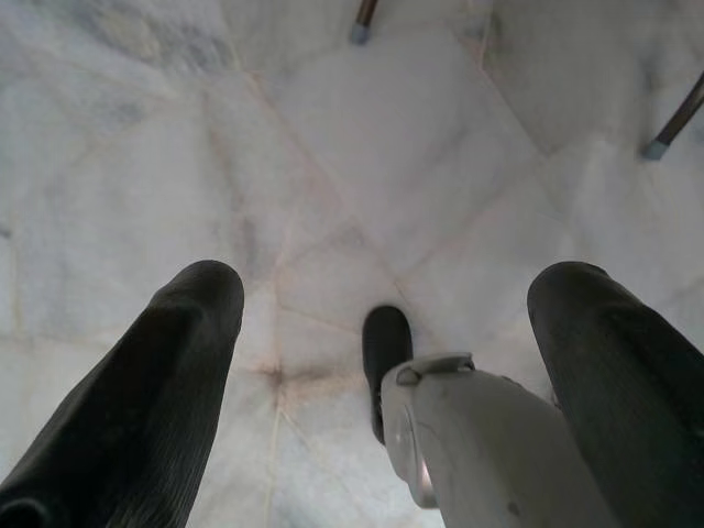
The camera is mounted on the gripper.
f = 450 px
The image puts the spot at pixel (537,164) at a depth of 63.2 cm.
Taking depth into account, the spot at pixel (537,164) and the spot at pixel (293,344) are 42.6 cm apart.
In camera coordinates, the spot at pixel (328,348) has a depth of 61.4 cm.
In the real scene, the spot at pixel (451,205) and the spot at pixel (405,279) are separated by 12.3 cm, point to point.
